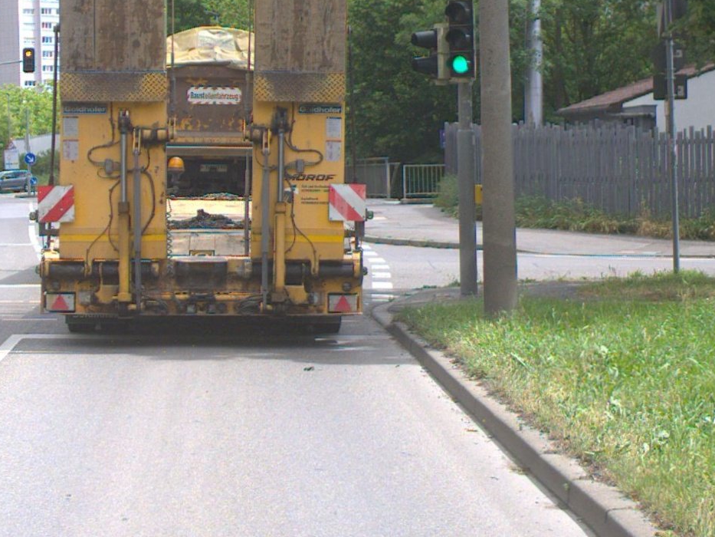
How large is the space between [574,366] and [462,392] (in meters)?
1.27

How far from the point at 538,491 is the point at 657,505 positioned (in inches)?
66.9

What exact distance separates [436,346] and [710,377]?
5.41 meters

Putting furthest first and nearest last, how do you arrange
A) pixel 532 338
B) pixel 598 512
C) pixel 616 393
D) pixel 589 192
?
pixel 589 192 → pixel 532 338 → pixel 616 393 → pixel 598 512

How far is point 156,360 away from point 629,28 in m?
56.0

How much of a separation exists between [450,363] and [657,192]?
1190 inches

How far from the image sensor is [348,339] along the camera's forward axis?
21.9m

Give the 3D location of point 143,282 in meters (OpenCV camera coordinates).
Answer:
(-1.63, 0.11, 19.94)

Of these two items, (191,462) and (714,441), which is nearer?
(714,441)

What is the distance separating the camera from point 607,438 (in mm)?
12603

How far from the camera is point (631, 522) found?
10404 millimetres

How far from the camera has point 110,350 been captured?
20389 millimetres

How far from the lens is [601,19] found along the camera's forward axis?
248 feet

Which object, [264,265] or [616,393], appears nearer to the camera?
[616,393]

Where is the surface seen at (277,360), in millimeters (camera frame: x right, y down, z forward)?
(-596, 689, 19693)

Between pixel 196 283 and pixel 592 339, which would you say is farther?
pixel 196 283

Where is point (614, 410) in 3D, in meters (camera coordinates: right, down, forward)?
(1.33, 0.73, 13.80)

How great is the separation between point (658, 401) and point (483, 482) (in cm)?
154

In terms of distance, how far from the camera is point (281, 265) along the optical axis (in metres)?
20.2

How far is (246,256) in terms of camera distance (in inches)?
806

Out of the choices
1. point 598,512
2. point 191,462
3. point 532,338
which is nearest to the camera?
point 598,512

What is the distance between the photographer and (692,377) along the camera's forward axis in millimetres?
15227

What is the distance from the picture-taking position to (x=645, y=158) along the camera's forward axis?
48837mm
